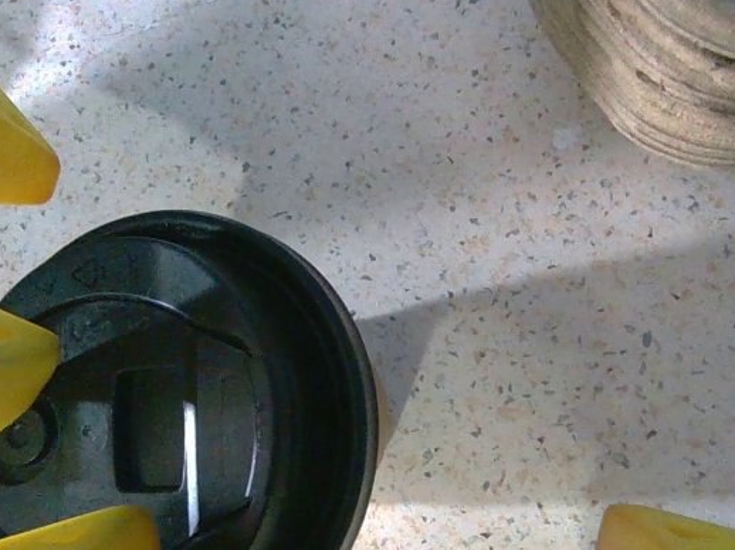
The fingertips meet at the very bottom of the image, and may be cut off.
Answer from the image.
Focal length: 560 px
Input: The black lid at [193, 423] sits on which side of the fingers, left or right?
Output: For the black lid at [193, 423], it's left.
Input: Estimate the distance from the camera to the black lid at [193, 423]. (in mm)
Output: Maybe 91 mm.
